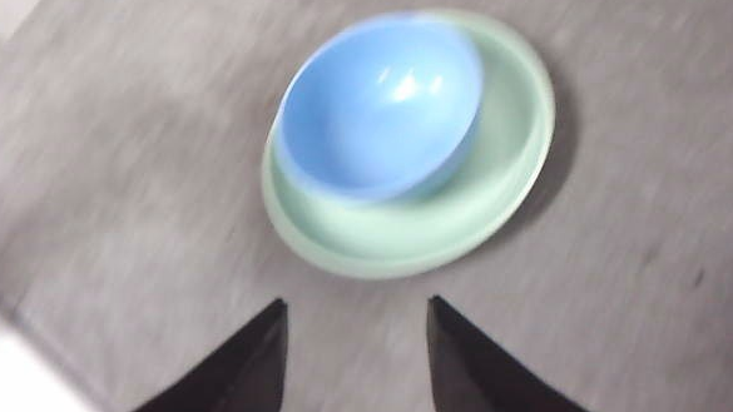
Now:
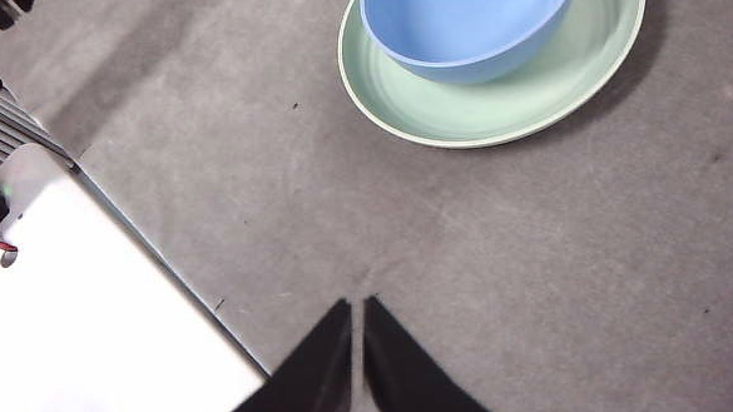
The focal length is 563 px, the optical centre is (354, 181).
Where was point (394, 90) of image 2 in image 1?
[327, 212]
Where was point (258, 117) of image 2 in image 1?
[194, 250]
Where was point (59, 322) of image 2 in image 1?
out of view
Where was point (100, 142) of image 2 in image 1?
[34, 291]
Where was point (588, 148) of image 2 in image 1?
[522, 259]
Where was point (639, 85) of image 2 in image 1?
[562, 189]
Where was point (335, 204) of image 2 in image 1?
hidden
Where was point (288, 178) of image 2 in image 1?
[229, 315]
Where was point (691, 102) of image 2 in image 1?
[613, 203]
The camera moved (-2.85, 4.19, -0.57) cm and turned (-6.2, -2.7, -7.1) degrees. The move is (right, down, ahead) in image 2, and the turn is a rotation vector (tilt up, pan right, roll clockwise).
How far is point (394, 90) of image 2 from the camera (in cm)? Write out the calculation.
In image 1: (327, 212)
Lens distortion: small
Corrected for the turn = (327, 212) rotated by (6.2, 2.7, 7.1) degrees = (354, 149)
Shift in y = 149 − 90 = 59 px
Pixels from centre = 149 − 181 = -32 px
Depth = (focal length × move down − pixels from centre × move ahead) ÷ shift = (563 × 4.19 − (-32) × (-0.57)) ÷ 59 = (2358.97 − 18.24) ÷ 59 = 2340.73 ÷ 59 = 39.7 cm
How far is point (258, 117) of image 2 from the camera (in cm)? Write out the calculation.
In image 1: (194, 250)
Lens distortion: small
Corrected for the turn = (194, 250) rotated by (6.2, 2.7, 7.1) degrees = (220, 170)
Shift in y = 170 − 117 = 53 px
Pixels from centre = 170 − 181 = -11 px
Depth = (focal length × move down − pixels from centre × move ahead) ÷ shift = (563 × 4.19 − (-11) × (-0.57)) ÷ 53 = (2358.97 − 6.27) ÷ 53 = 2352.7 ÷ 53 = 44.4 cm
